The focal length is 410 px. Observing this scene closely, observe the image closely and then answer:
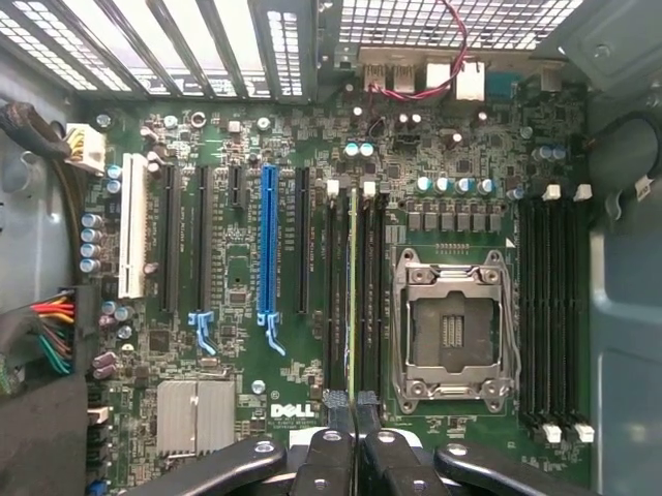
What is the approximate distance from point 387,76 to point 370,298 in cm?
13.7

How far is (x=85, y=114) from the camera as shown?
252 millimetres

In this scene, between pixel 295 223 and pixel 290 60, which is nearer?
pixel 290 60

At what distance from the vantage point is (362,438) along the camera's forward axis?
0.101 meters

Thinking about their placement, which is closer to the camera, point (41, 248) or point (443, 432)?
point (41, 248)

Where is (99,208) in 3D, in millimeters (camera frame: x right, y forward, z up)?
(-143, 251, 28)

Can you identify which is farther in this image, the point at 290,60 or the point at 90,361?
the point at 90,361

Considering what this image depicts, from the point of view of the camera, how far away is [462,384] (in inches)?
9.93

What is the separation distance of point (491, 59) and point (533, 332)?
0.555ft

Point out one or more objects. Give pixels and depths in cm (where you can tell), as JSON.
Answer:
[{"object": "ram", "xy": [352, 269]}, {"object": "processor socket", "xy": [453, 332], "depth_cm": 25.6}]

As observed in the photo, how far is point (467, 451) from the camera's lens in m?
0.087

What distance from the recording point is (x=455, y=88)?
235 millimetres

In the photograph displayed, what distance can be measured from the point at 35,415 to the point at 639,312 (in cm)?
31.4

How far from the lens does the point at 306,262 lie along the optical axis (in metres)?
0.252

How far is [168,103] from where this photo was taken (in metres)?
0.256

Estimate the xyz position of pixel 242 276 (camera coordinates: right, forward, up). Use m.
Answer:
(-0.054, 0.254, -0.015)

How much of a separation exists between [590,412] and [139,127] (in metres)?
0.339

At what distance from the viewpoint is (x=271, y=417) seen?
0.823 feet
